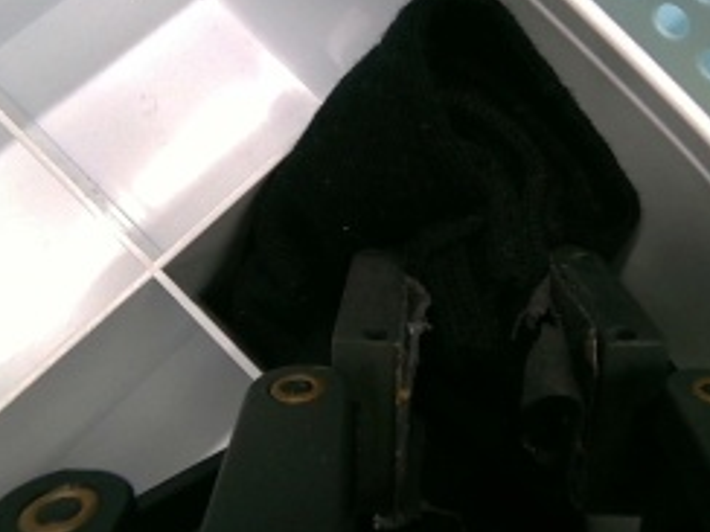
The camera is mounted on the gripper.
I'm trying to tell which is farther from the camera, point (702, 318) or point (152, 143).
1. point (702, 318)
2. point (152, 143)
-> 2.
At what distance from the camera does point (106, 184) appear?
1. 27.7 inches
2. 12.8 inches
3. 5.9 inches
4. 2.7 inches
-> 3.
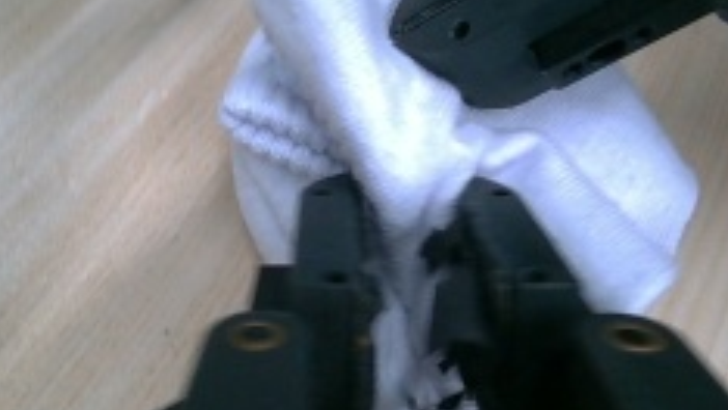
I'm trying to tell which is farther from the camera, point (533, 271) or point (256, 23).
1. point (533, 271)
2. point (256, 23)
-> 2.
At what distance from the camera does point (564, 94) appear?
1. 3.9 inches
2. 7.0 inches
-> 1.
